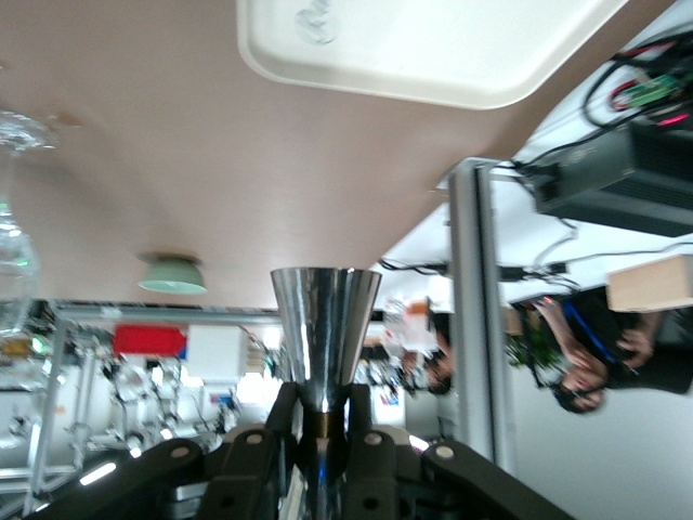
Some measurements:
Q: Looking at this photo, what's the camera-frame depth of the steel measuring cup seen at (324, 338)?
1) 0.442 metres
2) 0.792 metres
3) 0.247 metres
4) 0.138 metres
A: 4
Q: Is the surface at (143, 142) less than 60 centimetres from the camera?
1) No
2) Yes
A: 2
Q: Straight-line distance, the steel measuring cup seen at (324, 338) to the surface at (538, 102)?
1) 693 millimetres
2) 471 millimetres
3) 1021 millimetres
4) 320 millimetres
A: 4
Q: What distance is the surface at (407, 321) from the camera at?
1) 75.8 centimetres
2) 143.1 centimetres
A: 2
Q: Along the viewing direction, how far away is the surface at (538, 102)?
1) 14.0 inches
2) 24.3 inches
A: 1
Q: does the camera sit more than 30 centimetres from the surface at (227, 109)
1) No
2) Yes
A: 2
